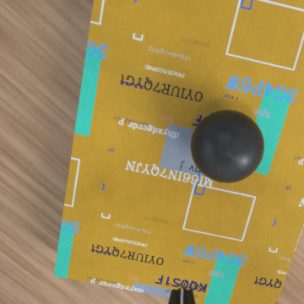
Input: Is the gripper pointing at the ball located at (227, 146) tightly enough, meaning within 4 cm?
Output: no
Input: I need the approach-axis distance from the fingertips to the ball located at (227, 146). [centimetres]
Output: approximately 6 cm
